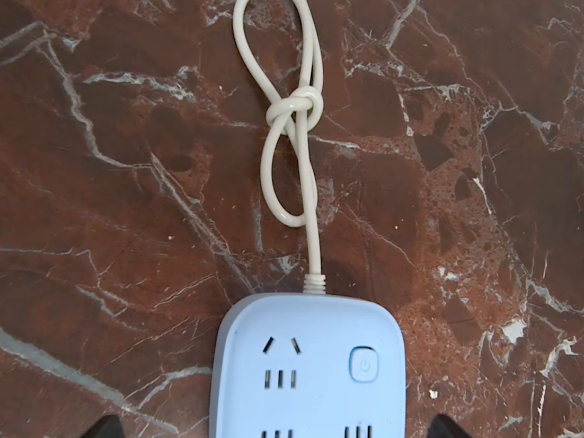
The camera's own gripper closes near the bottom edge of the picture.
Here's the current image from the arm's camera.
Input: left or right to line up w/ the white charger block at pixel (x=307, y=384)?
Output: Right.
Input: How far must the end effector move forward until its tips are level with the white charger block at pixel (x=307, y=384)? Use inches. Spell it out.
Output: Two inches.
